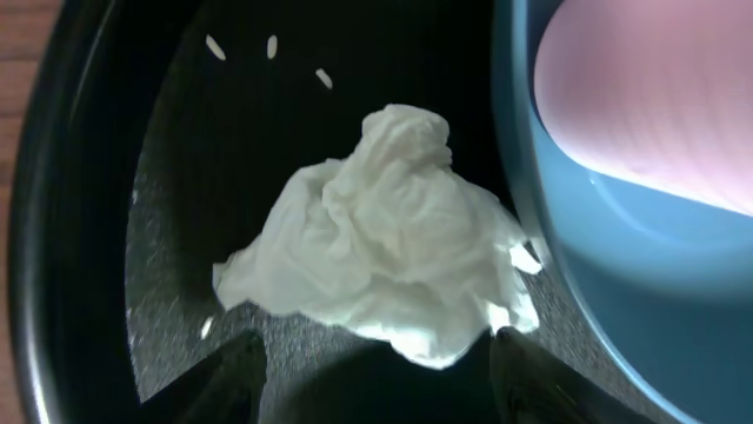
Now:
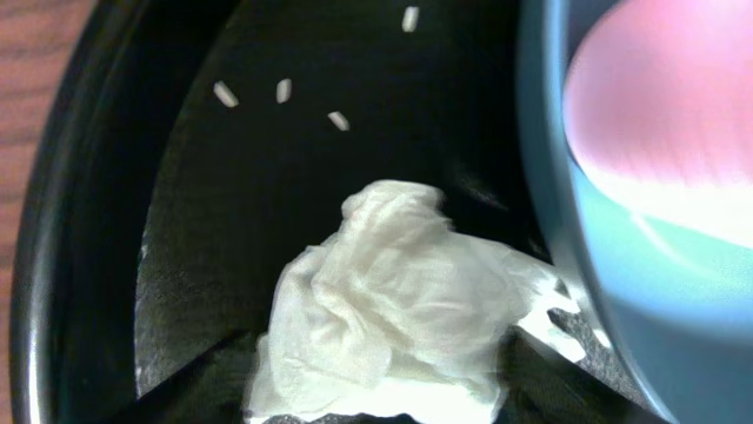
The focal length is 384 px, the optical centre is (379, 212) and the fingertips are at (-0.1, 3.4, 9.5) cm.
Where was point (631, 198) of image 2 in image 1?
[586, 153]
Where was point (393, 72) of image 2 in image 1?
[376, 35]
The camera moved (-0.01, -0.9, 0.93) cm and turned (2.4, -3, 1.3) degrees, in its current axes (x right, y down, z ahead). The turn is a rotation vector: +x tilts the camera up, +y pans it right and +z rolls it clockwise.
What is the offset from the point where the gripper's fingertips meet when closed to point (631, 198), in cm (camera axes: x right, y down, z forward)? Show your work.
Same point in image 1: (586, 153)
Lens distortion: small
Corrected for the turn = (586, 153) rotated by (-2.4, 3, -1.3) degrees = (610, 163)
Parallax in y = 163 - 198 = -35 px
Pixels from centre = 163 - 212 = -49 px
Depth = (focal length * move down - pixels from centre * move ahead) / parallax = (384 * (-0.9) - (-49) * 0.93) / (-35) = (-345.6 - (-45.57)) / (-35) = -300.03 / (-35) = 8.6 cm
Right of the camera = (x - centre x) * depth / focal length = (631 - 379) * 8.6 / 384 = 5.6 cm
Down from the camera = (y - centre y) * depth / focal length = (198 - 212) * 8.6 / 384 = -0.3 cm
Offset = (right, down, depth) - fingertips = (5.6, -0.3, 8.6) - (-0.1, 3.4, 9.5) = (5.7, -3.7, -0.9) cm
Between the fingers? no
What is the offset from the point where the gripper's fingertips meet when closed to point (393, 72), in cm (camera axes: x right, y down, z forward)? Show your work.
Same point in image 1: (376, 35)
Lens distortion: small
Corrected for the turn = (376, 35) rotated by (-2.4, 3, -1.3) degrees = (392, 54)
Parallax in y = 54 - 72 = -18 px
Pixels from centre = 54 - 212 = -158 px
Depth = (focal length * move down - pixels from centre * move ahead) / parallax = (384 * (-0.9) - (-158) * 0.93) / (-18) = (-345.6 - (-146.94)) / (-18) = -198.66 / (-18) = 11.0 cm
Right of the camera = (x - centre x) * depth / focal length = (393 - 379) * 11.0 / 384 = 0.4 cm
Down from the camera = (y - centre y) * depth / focal length = (72 - 212) * 11.0 / 384 = -4.0 cm
Offset = (right, down, depth) - fingertips = (0.4, -4.0, 11.0) - (-0.1, 3.4, 9.5) = (0.5, -7.4, 1.5) cm
Between the fingers? no
